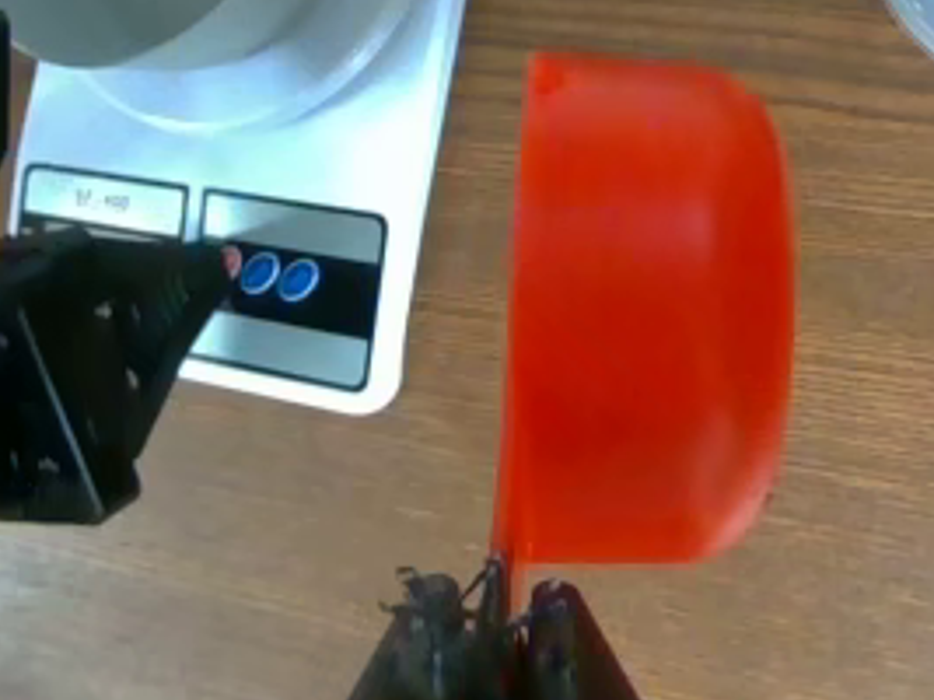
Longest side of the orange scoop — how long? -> approximately 4.6 cm
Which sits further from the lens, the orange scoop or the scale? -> the scale
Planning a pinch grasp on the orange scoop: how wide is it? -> approximately 2.5 cm
